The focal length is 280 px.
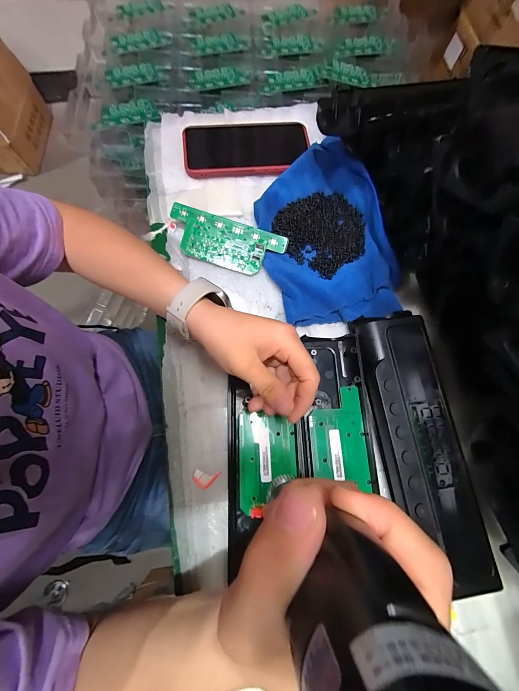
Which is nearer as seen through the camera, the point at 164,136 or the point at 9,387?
the point at 9,387

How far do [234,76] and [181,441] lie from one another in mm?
688

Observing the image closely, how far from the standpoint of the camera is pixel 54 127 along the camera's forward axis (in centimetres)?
128.9

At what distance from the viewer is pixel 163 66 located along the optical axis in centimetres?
55.7

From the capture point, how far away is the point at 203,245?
33.2 cm

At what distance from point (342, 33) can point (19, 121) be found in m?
1.269

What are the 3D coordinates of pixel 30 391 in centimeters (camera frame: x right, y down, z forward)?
(-19.5, 4.0, 24.3)

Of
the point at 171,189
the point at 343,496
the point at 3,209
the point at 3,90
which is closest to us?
the point at 343,496

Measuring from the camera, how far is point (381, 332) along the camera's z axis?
0.289 m

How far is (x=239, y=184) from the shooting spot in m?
0.369

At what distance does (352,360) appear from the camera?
11.95 inches

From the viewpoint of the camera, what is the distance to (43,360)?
0.846ft

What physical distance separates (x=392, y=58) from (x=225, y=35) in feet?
1.163

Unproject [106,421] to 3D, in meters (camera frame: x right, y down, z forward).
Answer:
(-0.188, 0.093, 0.349)

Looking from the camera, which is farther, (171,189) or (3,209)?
(171,189)

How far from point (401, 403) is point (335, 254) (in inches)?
7.19

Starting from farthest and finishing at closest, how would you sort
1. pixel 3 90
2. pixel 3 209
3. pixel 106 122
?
1. pixel 3 90
2. pixel 106 122
3. pixel 3 209

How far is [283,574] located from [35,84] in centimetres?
192.0

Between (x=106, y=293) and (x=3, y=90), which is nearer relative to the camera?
(x=106, y=293)

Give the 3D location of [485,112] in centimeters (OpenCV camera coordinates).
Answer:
(14.5, -15.0, 18.3)

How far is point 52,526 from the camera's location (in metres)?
0.248

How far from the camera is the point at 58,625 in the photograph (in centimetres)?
22.2

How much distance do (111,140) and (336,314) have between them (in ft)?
1.658
